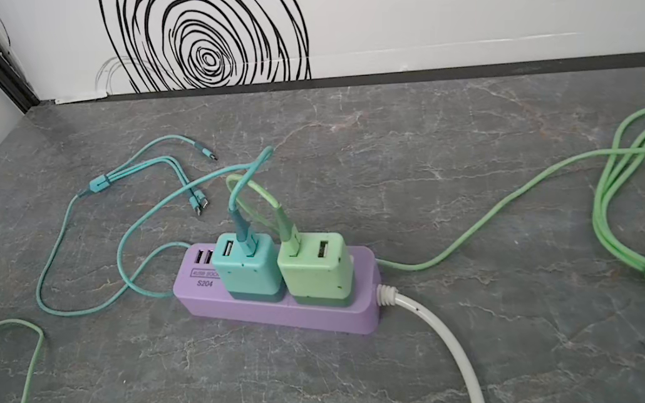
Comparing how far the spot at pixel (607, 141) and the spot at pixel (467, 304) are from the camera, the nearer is the spot at pixel (467, 304).
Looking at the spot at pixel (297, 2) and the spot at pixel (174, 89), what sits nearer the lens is the spot at pixel (297, 2).
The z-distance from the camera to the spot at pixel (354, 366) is 11.6 inches.
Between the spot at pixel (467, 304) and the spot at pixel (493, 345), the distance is 1.1 inches.
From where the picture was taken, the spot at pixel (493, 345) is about 11.2 inches away.
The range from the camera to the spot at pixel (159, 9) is 20.8 inches.
